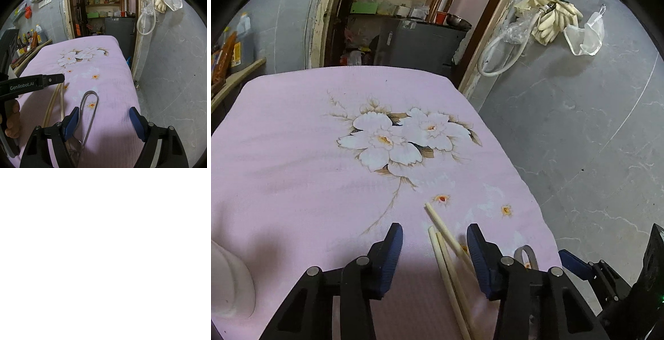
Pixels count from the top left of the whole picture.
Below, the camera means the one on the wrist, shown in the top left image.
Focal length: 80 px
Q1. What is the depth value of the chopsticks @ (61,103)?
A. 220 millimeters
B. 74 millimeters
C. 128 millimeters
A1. C. 128 millimeters

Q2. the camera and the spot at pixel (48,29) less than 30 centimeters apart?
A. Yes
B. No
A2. B. No

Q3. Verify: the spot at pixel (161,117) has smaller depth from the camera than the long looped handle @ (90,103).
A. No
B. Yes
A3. A. No

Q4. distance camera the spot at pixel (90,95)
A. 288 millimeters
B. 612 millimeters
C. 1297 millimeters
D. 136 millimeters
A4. D. 136 millimeters

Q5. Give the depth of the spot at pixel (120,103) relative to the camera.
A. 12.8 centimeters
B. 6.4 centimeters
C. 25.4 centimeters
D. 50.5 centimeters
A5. A. 12.8 centimeters

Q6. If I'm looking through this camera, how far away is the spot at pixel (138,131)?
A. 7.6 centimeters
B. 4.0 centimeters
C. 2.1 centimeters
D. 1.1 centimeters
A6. A. 7.6 centimeters

